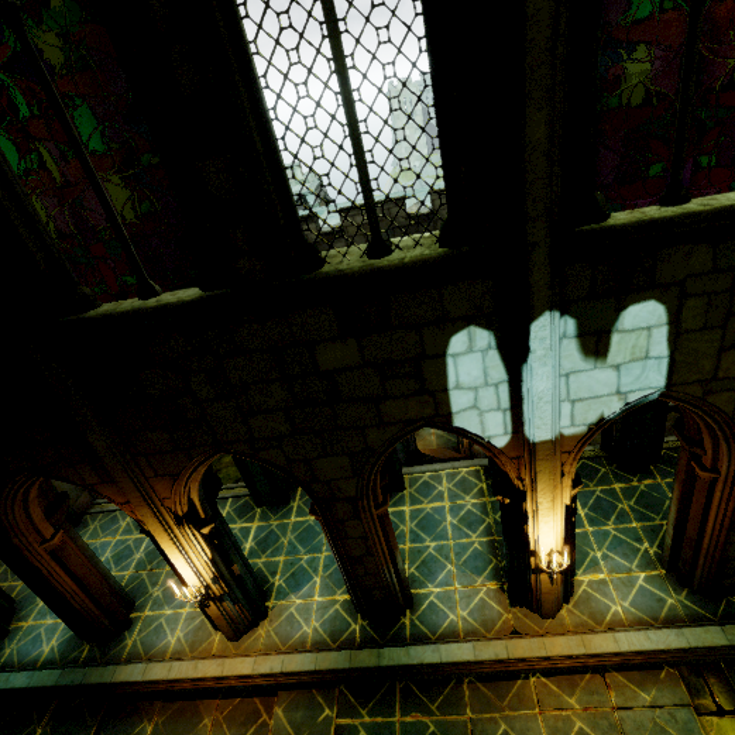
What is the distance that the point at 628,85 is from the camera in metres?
49.0

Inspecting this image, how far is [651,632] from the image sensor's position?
298 inches

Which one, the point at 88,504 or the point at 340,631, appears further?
the point at 88,504

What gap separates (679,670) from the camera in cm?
753

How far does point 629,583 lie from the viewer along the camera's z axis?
8385 millimetres

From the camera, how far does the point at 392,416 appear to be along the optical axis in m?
6.06

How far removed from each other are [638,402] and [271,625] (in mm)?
7985

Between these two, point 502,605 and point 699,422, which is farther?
point 502,605

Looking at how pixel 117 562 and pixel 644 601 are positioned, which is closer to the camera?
pixel 644 601

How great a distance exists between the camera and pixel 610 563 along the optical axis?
8763 millimetres

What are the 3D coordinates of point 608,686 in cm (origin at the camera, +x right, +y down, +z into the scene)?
(390, 508, 743)

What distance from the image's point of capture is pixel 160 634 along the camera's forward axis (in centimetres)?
981

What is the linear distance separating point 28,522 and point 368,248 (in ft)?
25.4

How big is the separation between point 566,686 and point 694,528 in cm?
332

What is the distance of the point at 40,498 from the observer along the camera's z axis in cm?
838

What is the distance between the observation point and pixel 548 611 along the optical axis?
8.12 meters

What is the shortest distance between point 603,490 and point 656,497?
1040 millimetres

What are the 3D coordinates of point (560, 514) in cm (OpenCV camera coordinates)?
(297, 221, 691)

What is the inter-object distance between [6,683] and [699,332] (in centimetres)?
1348

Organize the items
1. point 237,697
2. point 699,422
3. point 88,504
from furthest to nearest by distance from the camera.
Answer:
point 88,504, point 237,697, point 699,422

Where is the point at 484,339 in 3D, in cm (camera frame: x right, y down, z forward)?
(141, -35, 529)

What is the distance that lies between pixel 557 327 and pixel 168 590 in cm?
1016

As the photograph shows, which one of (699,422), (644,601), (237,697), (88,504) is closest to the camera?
(699,422)
